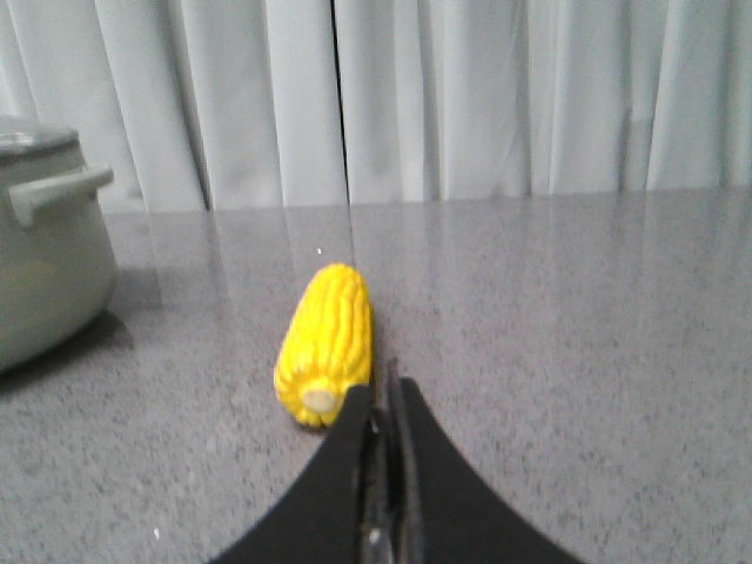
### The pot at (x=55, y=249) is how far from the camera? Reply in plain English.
It's 381 mm away.

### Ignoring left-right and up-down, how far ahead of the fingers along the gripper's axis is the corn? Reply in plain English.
Close to 172 mm.

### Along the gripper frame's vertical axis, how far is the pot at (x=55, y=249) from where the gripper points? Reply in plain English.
Move 51 mm down.

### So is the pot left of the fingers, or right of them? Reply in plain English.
Left for the pot.

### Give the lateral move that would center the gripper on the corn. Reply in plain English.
For the corn: 28 mm to the left.

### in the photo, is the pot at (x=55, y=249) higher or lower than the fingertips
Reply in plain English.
In the photo, the pot at (x=55, y=249) appears higher than the fingertips.

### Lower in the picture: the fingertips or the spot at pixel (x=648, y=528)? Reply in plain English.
In the picture, the spot at pixel (x=648, y=528) appears lower than the fingertips.

